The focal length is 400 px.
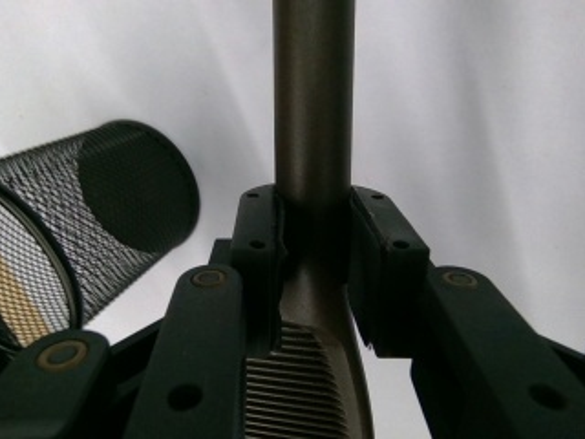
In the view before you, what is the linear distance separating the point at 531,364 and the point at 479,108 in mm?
133

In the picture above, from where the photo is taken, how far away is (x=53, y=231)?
0.460ft

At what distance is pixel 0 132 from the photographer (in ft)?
0.818

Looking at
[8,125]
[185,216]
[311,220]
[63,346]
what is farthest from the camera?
[8,125]

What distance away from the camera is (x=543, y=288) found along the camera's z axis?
0.184m

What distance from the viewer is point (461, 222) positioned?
183 millimetres

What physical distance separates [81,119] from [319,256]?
0.196m

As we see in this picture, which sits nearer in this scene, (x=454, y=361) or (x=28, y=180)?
(x=454, y=361)

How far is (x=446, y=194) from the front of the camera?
18.0 centimetres

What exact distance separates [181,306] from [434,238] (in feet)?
0.498

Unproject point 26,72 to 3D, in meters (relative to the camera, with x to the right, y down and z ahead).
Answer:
(-0.154, -0.085, 0.223)

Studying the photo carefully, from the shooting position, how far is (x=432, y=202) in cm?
18.3

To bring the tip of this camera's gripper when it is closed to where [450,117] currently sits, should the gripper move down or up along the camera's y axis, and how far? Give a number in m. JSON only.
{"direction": "up", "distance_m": 0.049}

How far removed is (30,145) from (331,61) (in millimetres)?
239

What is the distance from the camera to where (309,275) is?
0.093 meters

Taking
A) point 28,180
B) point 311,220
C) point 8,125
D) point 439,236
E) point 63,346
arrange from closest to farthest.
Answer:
1. point 63,346
2. point 311,220
3. point 28,180
4. point 439,236
5. point 8,125

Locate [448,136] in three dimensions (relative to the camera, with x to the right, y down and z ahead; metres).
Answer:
(0.066, -0.035, 0.170)

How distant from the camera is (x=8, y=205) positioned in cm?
13.1

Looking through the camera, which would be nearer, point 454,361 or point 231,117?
point 454,361

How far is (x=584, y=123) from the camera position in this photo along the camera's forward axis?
153mm

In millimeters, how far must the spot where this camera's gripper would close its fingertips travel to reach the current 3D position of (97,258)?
97

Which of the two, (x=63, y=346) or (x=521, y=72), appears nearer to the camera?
(x=63, y=346)

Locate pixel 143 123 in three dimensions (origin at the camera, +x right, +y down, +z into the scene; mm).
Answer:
(-81, -52, 214)

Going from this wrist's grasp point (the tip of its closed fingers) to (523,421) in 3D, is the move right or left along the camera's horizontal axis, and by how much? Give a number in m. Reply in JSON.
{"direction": "right", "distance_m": 0.018}

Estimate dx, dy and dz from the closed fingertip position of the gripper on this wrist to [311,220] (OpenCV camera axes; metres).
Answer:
(-0.004, -0.006, -0.021)

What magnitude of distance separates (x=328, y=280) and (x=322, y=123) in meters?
0.036

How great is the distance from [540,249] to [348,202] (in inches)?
5.06
